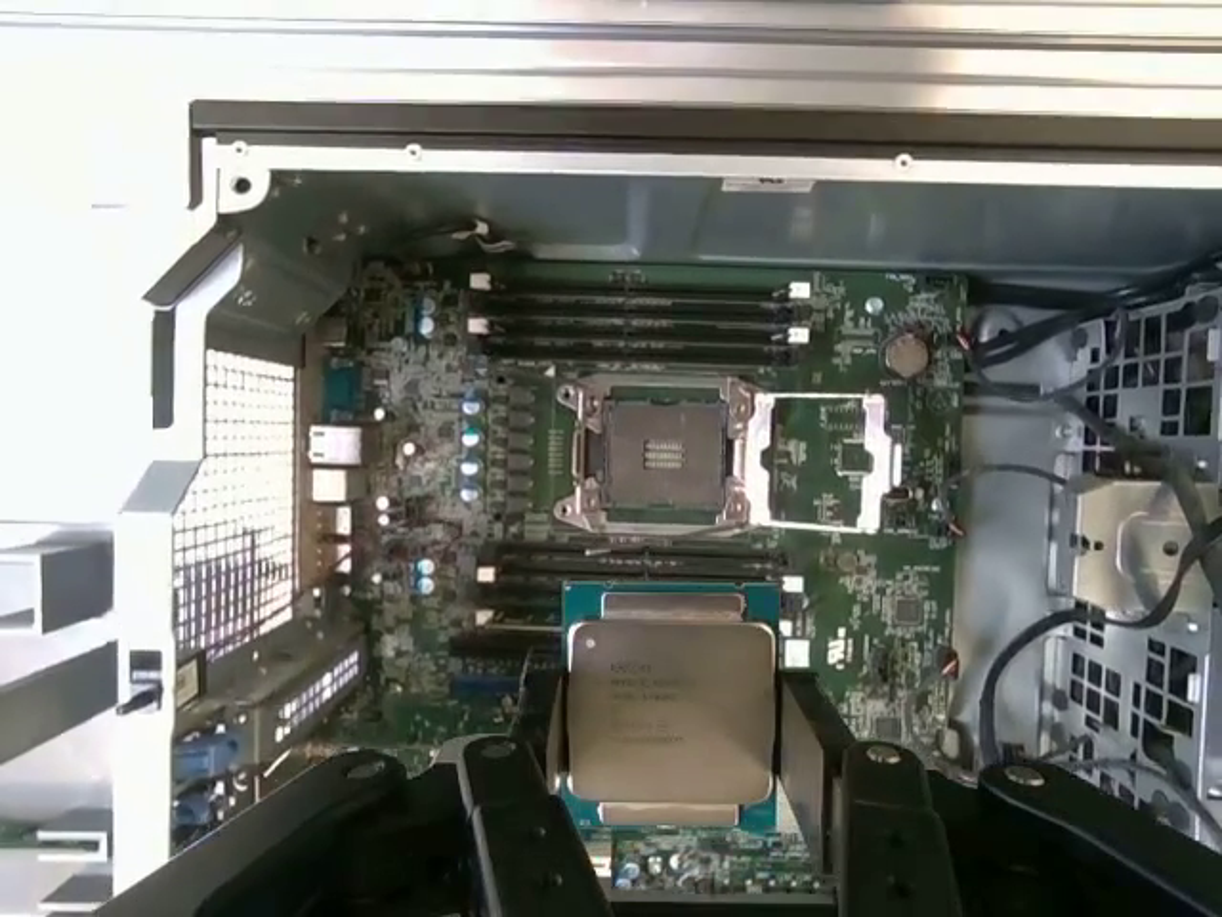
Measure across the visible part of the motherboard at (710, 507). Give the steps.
Actual size ≈ 28.5 cm
Opposite edges: (351, 515), (941, 503)
Size in pixels = √((941 − 351)² + (515 − 503)²) = 590 px
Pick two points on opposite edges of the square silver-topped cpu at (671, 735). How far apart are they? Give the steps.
Actual size ≈ 3.8 cm
Opposite edges: (671, 621), (671, 803)
Size in pixels = 803 − 621 = 182 px
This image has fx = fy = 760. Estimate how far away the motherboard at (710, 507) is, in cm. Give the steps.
Depth = focal length × actual size / size in pixels = 760 × 28.5 / 590 = 36.7 cm
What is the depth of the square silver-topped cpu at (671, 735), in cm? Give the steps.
Depth = focal length × actual size / size in pixels = 760 × 3.8 / 182 = 15.9 cm
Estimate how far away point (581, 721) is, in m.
0.16
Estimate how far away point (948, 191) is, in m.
0.25
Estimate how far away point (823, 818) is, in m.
0.12
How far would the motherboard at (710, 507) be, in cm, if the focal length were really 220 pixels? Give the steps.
Depth = focal length × actual size / size in pixels = 220 × 28.5 / 590 = 10.6 cm
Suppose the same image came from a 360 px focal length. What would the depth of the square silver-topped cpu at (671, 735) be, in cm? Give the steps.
Depth = focal length × actual size / size in pixels = 360 × 3.8 / 182 = 7.5 cm
